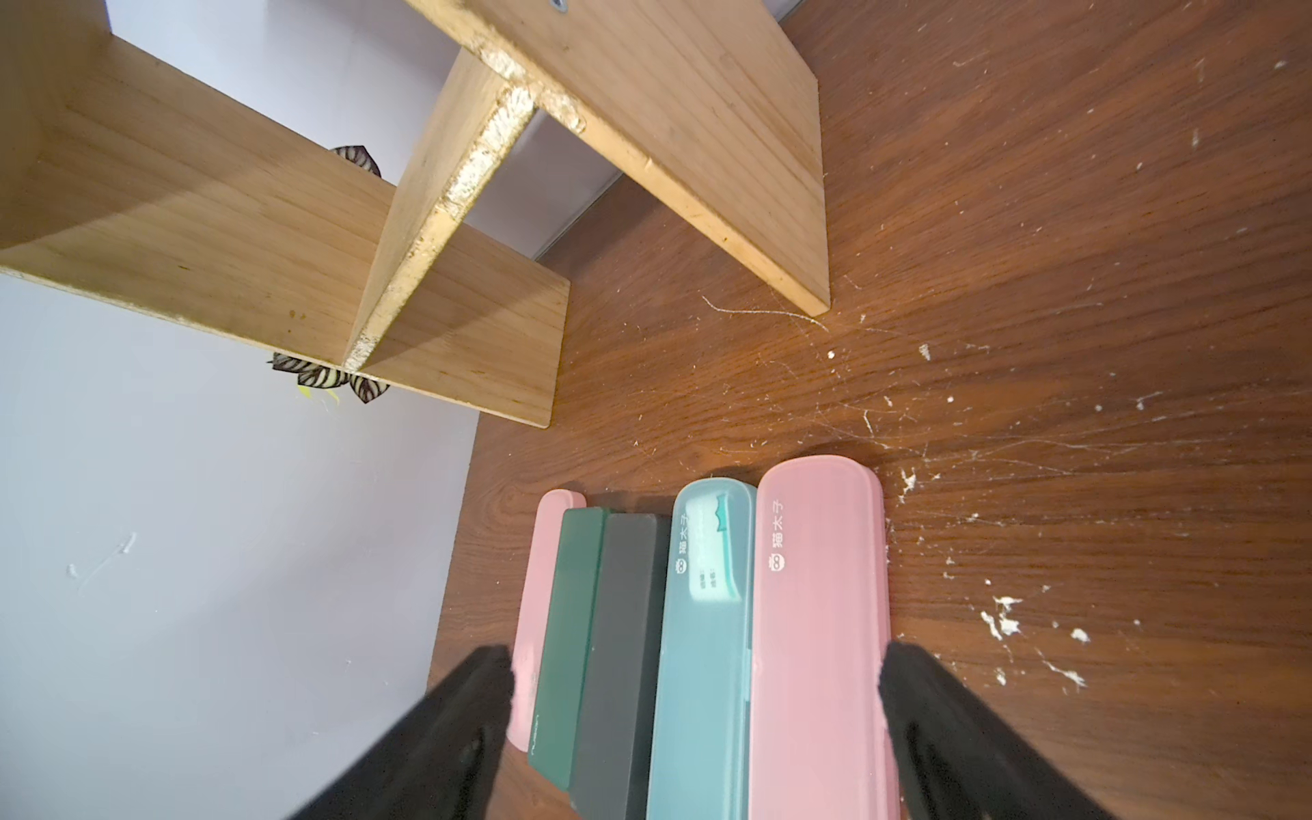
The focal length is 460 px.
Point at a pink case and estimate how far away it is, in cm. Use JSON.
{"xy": [822, 761], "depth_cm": 22.6}
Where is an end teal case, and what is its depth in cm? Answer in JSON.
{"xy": [704, 678], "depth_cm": 29.1}
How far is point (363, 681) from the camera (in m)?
0.661
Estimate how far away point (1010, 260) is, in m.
0.233
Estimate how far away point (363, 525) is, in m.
0.688
